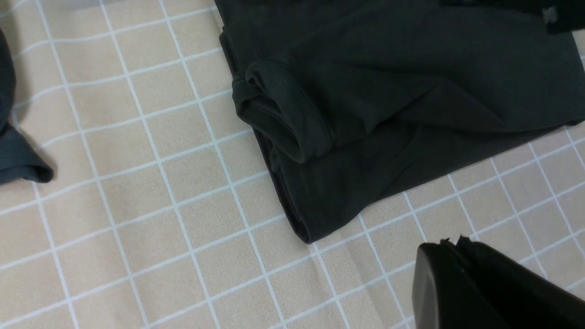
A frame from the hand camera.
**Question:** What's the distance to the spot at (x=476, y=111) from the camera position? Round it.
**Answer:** 15 inches

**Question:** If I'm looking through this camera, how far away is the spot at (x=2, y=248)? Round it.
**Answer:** 12 inches

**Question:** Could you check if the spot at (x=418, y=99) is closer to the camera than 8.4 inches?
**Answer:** no

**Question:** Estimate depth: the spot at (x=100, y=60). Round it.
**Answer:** 14 inches

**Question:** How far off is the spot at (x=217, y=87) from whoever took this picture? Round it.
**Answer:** 14 inches

